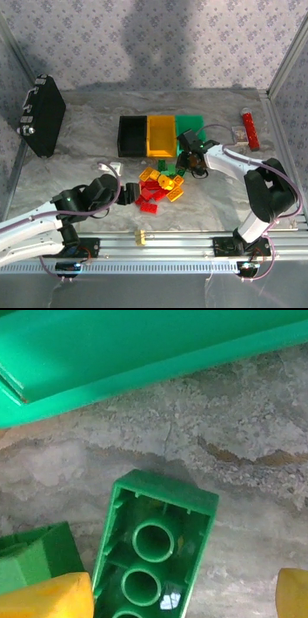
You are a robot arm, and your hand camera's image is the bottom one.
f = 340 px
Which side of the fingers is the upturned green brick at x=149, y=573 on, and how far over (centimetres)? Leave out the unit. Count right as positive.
-1.1

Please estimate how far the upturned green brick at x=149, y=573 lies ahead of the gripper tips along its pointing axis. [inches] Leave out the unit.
0.4

